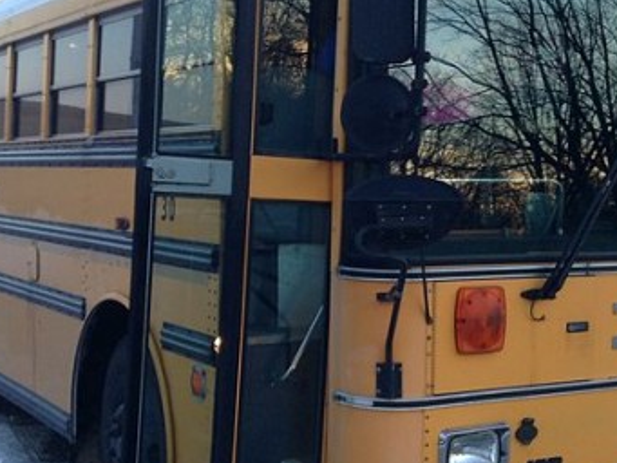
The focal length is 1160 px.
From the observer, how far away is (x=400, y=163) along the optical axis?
11.5 ft

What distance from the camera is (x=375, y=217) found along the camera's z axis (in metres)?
3.29

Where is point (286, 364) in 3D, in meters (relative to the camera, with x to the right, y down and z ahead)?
(-0.07, 0.42, 3.70)

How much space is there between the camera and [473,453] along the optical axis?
3.56 meters

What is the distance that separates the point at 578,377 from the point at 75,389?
8.57ft

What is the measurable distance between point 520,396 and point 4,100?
13.6 ft

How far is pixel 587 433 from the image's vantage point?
374 cm

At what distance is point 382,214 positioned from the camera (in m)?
3.26

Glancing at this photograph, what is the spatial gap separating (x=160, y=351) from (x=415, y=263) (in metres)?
1.24

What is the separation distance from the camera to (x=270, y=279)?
3671mm

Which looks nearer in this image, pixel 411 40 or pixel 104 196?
pixel 411 40

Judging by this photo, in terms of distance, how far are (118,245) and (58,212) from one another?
35.1 inches

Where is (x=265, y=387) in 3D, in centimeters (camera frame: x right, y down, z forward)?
(-14, 49, 368)

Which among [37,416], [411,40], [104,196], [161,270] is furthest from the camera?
[37,416]

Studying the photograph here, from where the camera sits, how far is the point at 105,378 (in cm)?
540

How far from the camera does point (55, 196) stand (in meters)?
5.87

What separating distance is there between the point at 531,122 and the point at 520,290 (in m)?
0.56

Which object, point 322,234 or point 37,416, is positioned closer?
point 322,234

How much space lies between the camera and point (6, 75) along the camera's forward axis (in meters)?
6.67

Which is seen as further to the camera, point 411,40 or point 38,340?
point 38,340

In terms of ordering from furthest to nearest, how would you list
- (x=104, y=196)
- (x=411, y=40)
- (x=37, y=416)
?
1. (x=37, y=416)
2. (x=104, y=196)
3. (x=411, y=40)

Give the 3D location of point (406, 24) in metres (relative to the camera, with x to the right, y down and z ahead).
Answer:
(0.27, -0.58, 3.22)

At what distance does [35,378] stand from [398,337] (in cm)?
329
